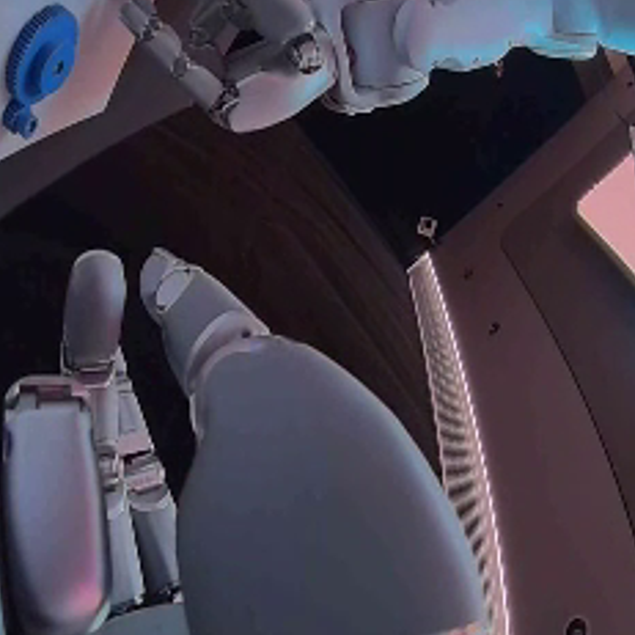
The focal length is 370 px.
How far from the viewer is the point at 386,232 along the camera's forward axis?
3.086 meters

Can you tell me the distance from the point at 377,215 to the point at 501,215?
957 mm

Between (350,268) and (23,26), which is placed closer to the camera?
(23,26)

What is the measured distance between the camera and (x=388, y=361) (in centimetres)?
198.5

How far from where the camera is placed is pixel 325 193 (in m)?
2.285

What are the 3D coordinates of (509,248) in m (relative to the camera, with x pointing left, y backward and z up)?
(-1.342, -2.478, 0.398)

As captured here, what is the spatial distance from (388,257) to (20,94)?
2.862 m

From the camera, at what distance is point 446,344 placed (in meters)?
2.529

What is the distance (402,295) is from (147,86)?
248.1 centimetres

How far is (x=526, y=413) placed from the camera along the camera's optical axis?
1821 mm

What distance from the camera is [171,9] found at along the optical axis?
35.8 cm

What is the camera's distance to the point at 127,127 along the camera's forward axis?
50.5cm

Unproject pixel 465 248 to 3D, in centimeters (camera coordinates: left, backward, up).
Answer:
(-114.7, -282.0, 43.2)

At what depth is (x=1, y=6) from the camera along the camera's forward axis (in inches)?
5.10

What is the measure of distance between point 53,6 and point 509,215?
2.940 meters

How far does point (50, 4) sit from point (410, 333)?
253.3 cm

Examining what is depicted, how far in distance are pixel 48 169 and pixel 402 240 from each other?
3010 millimetres

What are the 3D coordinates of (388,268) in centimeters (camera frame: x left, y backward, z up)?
(-53.2, -278.6, 29.4)

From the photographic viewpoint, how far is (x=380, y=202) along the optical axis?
2954 millimetres
